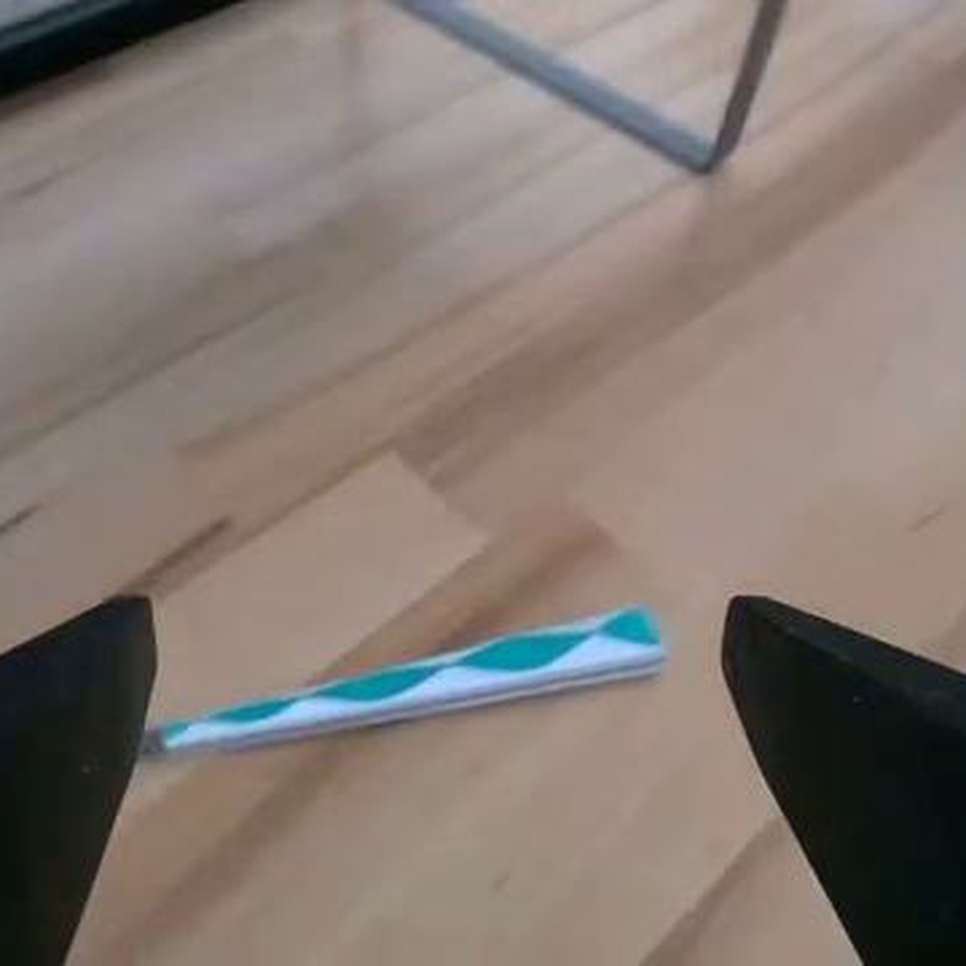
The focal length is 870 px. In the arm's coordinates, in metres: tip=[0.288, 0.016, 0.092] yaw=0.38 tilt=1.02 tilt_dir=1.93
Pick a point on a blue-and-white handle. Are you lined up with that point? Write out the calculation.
Blue-and-white handle: at (414, 682)
Where the gripper would land if it went straight down: (395, 868)
Gap right in the image ≈ 0.004 m
Gap up in the image ≈ 0.040 m
Image right, in the arm's axes = (cos(yaw), sin(yaw)) = (cos(0.38), sin(0.38)) = (0.929, 0.371)
Image up, in the arm's axes = (-sin(yaw), cos(yaw)) = (-0.371, 0.929)
Move = gap right × image right + gap up × image up = 0.004 × (0.929, 0.371) + 0.040 × (-0.371, 0.929) = (-0.011, 0.039) m
Goal = tip + move = (0.288, 0.016) + (-0.011, 0.039) = (0.277, 0.055) m
Distance to move = √((-0.011)² + 0.039²) = 0.041 m
Lined up (within 0.02 m)? 0.041 ≥ 0.02, so no
